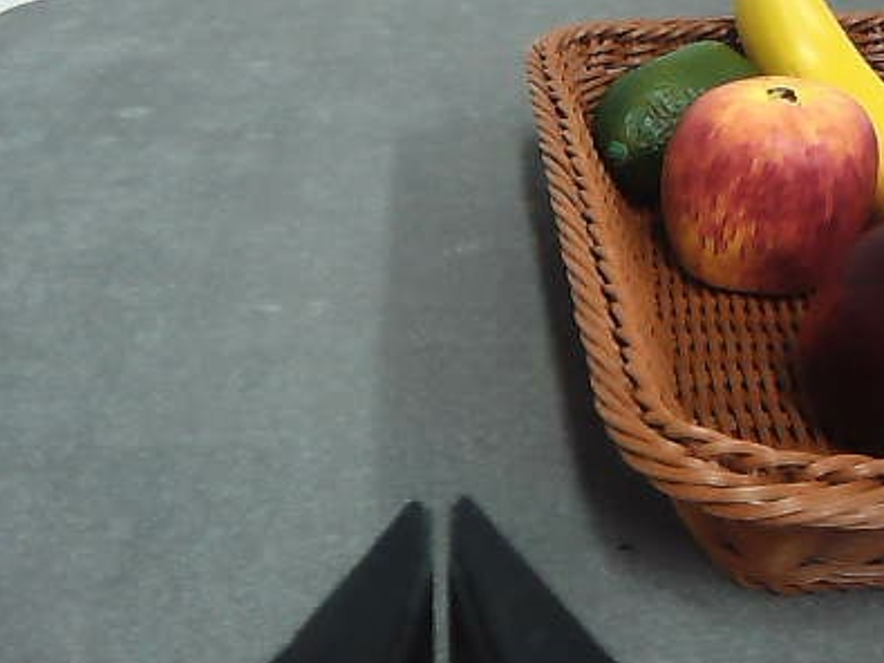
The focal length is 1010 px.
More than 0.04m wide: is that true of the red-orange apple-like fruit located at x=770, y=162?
yes
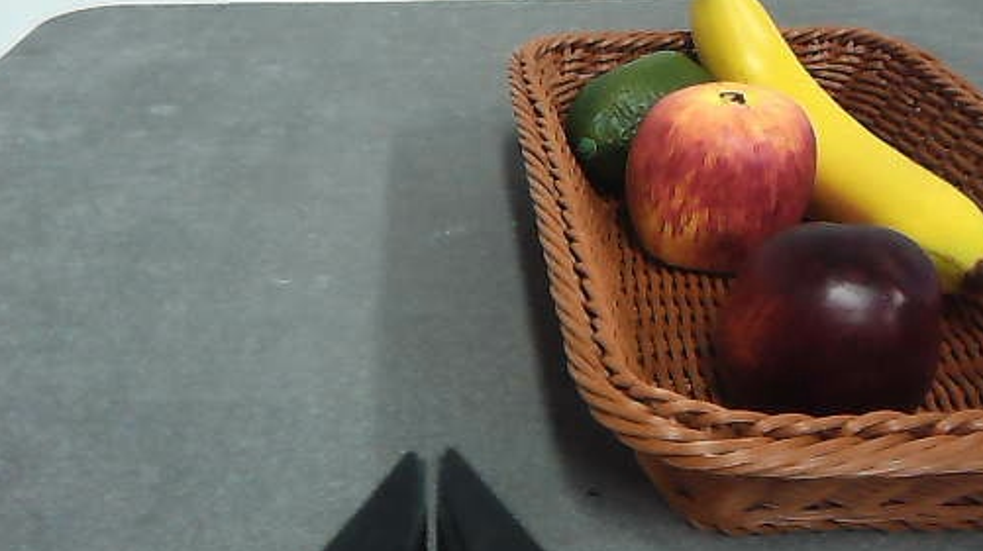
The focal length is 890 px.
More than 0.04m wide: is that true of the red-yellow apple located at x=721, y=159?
yes
